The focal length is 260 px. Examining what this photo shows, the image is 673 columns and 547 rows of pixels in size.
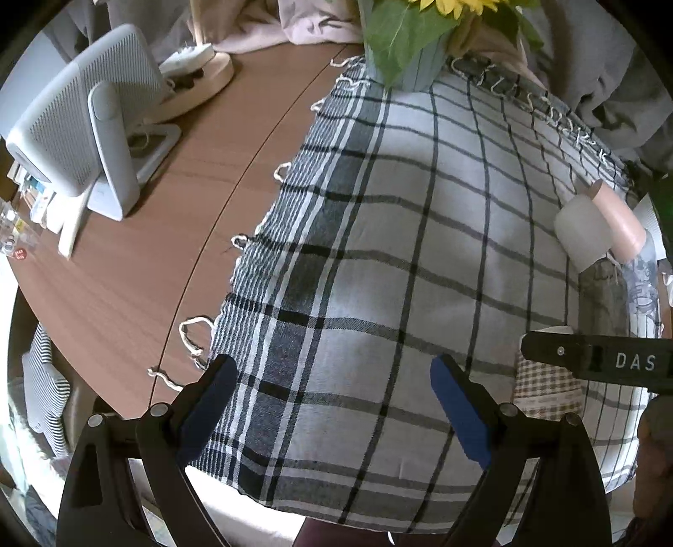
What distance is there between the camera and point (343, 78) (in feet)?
0.859

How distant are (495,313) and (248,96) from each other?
38.1cm

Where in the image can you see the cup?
[547, 388]

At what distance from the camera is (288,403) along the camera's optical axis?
0.166m

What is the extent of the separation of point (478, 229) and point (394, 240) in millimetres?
84

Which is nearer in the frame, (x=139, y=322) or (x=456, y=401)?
(x=456, y=401)

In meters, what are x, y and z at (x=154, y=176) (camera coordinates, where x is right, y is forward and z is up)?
(-0.208, 0.227, 0.127)

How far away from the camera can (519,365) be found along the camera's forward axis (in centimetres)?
17.1

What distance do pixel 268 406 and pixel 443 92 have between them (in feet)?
1.389

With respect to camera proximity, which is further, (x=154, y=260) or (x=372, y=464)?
(x=154, y=260)

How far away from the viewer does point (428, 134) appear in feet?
0.773

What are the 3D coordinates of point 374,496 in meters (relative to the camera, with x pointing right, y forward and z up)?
(0.031, 0.145, -0.159)

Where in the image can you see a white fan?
(85, 121)

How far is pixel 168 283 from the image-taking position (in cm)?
19.4

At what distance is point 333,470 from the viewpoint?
15.2 centimetres

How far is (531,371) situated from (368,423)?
0.139m

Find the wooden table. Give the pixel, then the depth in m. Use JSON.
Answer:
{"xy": [169, 252], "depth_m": 0.202}

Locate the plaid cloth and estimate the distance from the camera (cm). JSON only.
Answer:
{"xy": [378, 252], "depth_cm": 19.6}

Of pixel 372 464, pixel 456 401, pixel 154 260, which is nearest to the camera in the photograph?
pixel 456 401

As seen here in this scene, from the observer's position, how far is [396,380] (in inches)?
6.73

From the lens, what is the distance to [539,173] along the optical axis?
0.231m
